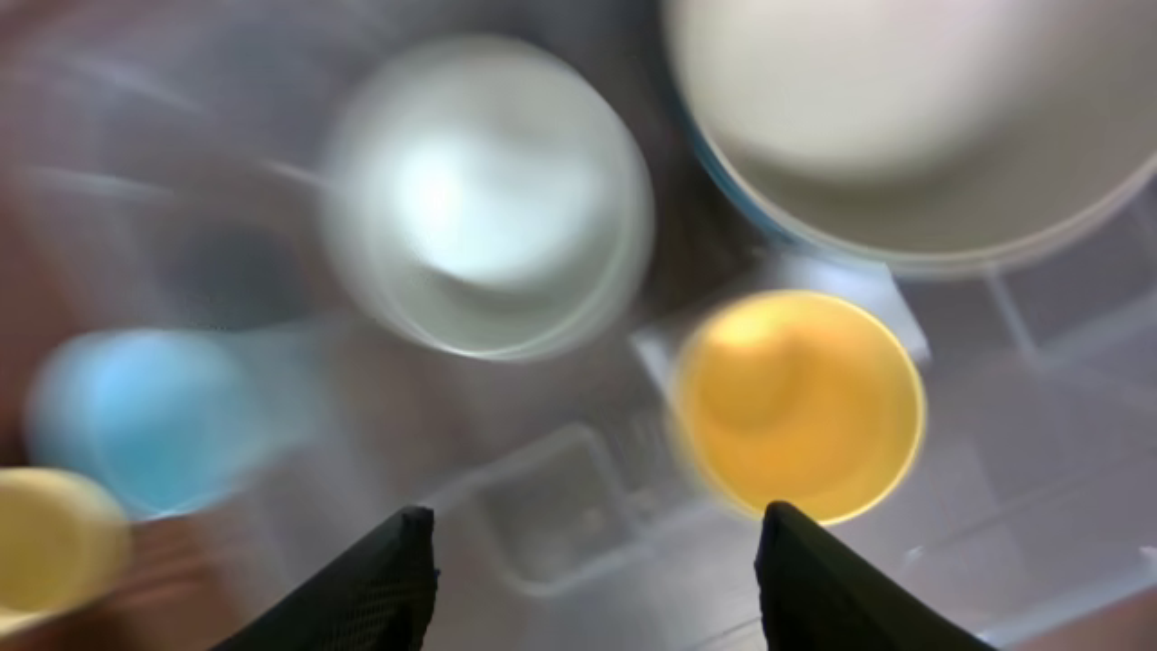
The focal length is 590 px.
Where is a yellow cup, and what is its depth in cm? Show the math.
Position in the image: (62, 521)
Endpoints: (64, 472), (64, 610)
Span in the image = 610 - 472 = 138 px
Actual span ≈ 6.3 cm
Distance from the camera = focal length * actual span / span in the image = 590 * 6.3 / 138 = 26.9 cm
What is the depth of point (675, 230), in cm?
29.1
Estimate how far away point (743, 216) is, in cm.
28.7
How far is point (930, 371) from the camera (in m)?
0.28
